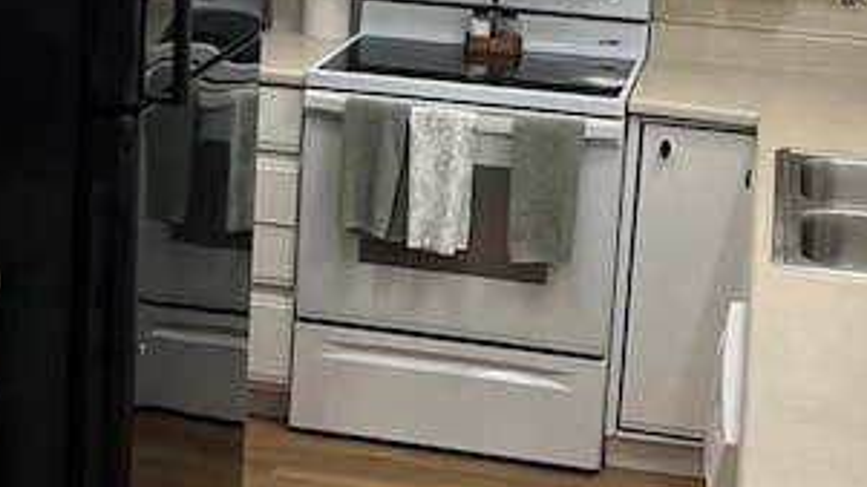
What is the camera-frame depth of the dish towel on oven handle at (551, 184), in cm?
405.5
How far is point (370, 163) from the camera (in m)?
4.141
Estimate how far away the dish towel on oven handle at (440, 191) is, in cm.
410.2
